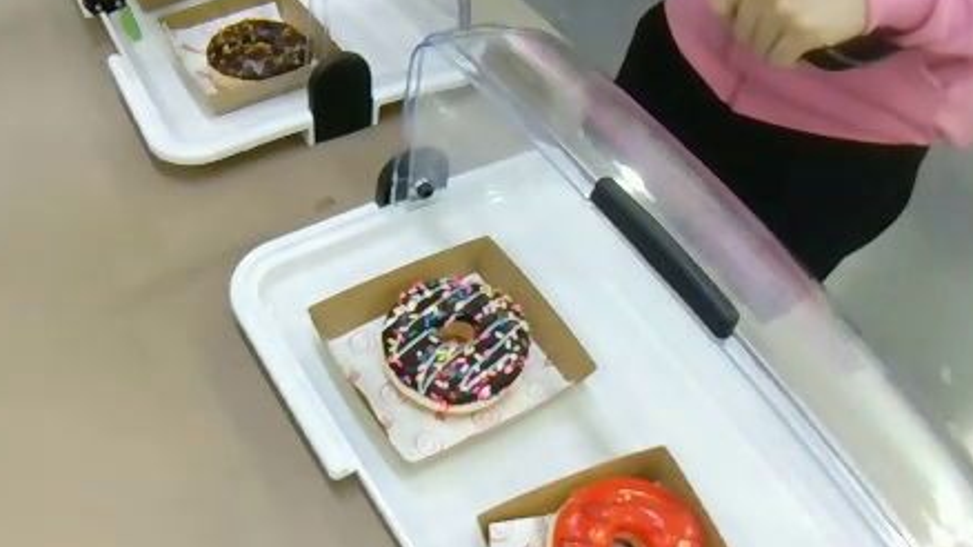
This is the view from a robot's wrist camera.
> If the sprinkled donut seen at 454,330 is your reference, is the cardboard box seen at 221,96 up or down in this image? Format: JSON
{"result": "up"}
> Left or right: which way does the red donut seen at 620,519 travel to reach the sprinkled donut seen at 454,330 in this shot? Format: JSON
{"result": "left"}
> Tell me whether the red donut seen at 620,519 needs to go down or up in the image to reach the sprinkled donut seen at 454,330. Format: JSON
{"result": "up"}
